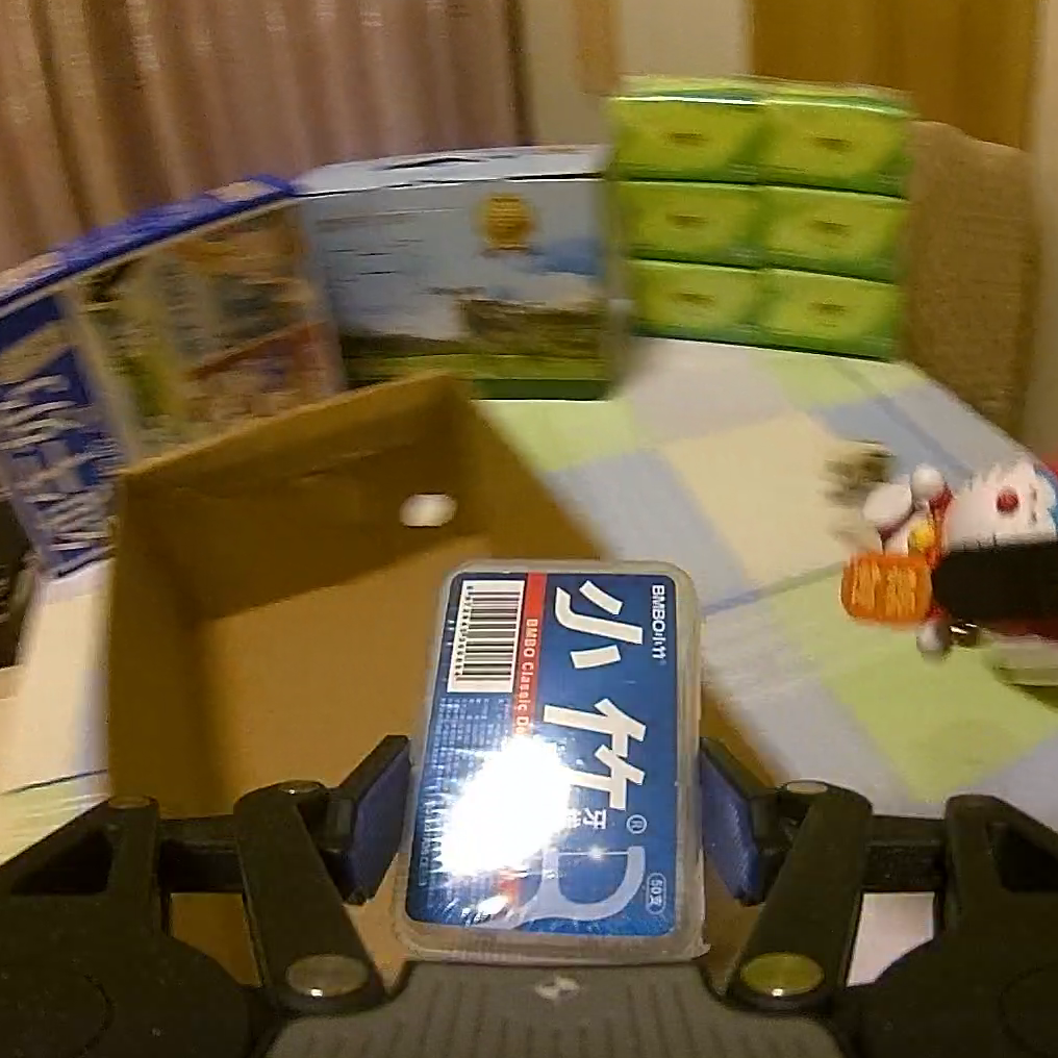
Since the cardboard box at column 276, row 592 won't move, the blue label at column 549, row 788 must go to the left in the image to meet it.
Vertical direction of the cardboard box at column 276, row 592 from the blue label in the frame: up
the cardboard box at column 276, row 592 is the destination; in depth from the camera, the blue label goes farther
